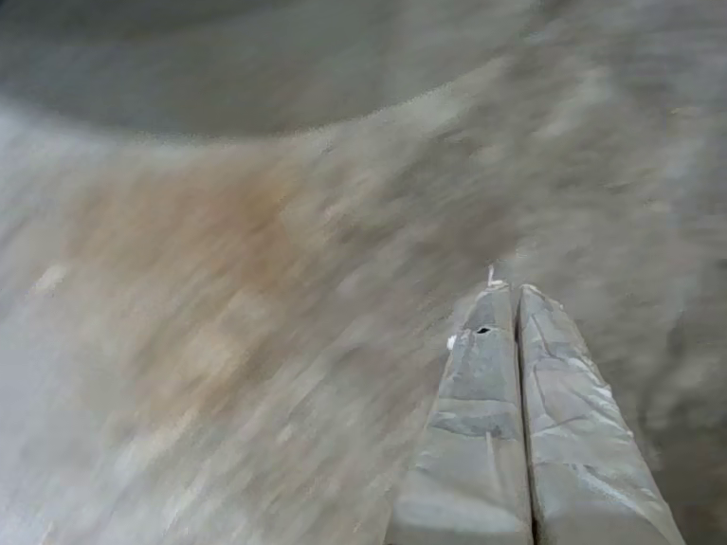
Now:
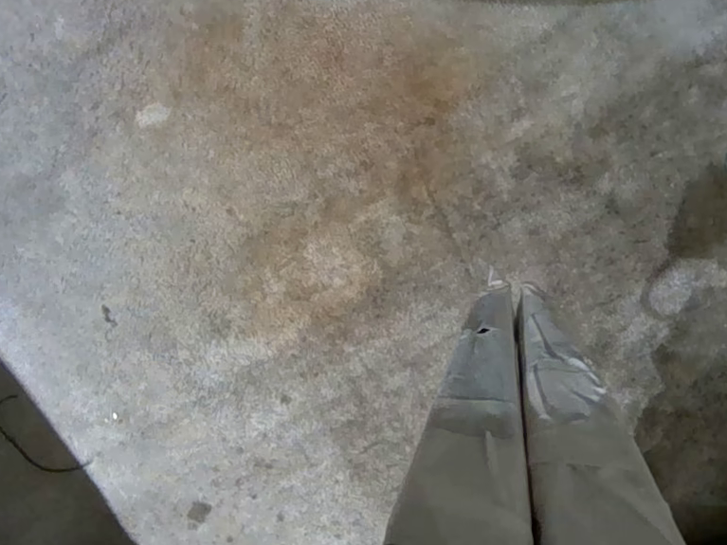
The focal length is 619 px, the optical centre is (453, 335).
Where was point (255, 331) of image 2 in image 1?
[156, 426]
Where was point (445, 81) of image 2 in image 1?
[268, 195]
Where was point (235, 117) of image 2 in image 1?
[115, 262]
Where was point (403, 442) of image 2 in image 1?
[298, 492]
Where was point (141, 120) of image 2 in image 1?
[41, 285]
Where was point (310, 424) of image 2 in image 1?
[215, 499]
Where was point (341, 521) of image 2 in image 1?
out of view
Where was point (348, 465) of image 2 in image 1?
[257, 528]
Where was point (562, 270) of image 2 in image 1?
[393, 308]
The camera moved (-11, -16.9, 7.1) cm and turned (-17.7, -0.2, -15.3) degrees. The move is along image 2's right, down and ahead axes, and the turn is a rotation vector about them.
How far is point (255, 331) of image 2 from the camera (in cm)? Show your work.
Same point in image 1: (156, 426)
Lens distortion: small
Without the rotation = (156, 426) rotated by (17.7, 0.2, 15.3) degrees = (164, 152)
Shift in y = 152 − 331 = -179 px
Pixels from centre = 152 − 335 = -183 px
Depth = (focal length × move down − pixels from centre × move ahead) ÷ shift = (619 × (-16.9) − (-183) × 7.1) ÷ (-179) = (-10461.1 − (-1299.3)) ÷ (-179) = -9161.8 ÷ (-179) = 51.2 cm
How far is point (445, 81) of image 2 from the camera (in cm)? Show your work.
Same point in image 1: (268, 195)
Lens distortion: small
Without the rotation = (268, 195) rotated by (17.7, 0.2, 15.3) degrees = (321, -80)
Shift in y = -80 − 81 = -161 px
Pixels from centre = -80 − 335 = -415 px
Depth = (focal length × move down − pixels from centre × move ahead) ÷ shift = (619 × (-16.9) − (-415) × 7.1) ÷ (-161) = (-10461.1 − (-2946.5)) ÷ (-161) = -7514.6 ÷ (-161) = 46.7 cm
